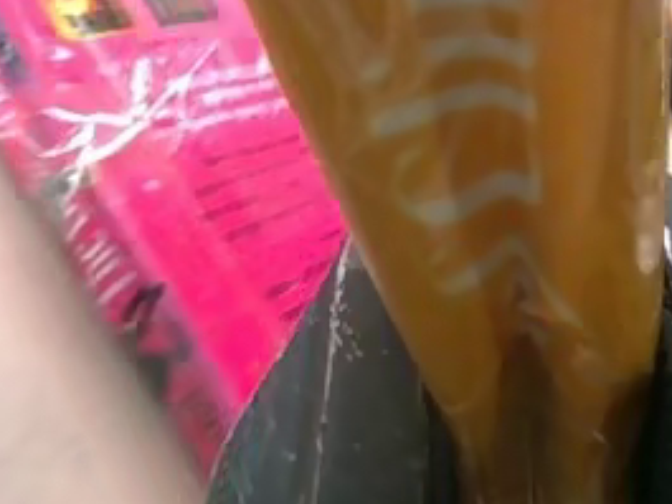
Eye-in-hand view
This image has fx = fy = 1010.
1. distance camera the point at (107, 165)
around 24.5 cm
2. What is the depth value of the point at (407, 335)?
around 6.5 cm
3. Tell me how much more distant the point at (173, 274) is than the point at (379, 259).
around 17.7 cm
4. Quick one: depth of the point at (259, 401)?
around 6.6 cm
5. Say the depth of the point at (475, 492).
around 6.8 cm
